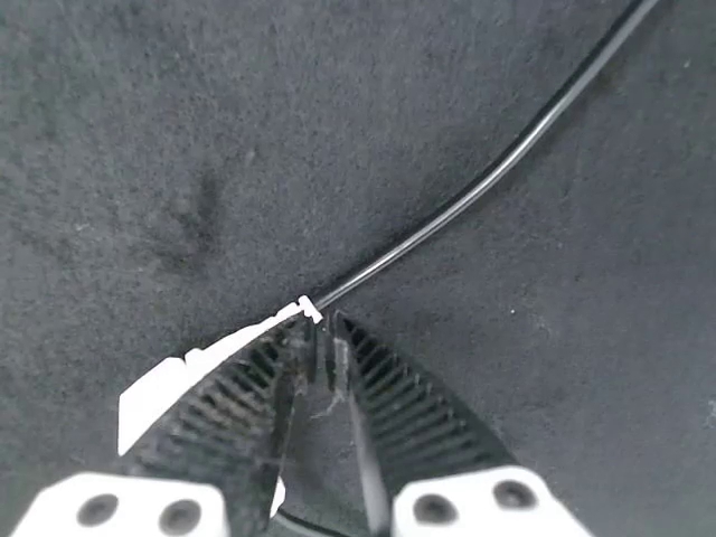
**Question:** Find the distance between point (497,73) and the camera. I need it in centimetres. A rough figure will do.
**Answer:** 13 cm

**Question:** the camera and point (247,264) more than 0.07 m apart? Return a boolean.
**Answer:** true

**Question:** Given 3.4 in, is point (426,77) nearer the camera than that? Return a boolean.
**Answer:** false

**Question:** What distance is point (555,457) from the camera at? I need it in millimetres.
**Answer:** 181 mm

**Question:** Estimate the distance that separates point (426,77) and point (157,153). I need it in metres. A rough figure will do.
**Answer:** 0.07 m

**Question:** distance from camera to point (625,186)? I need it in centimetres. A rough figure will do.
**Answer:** 14 cm

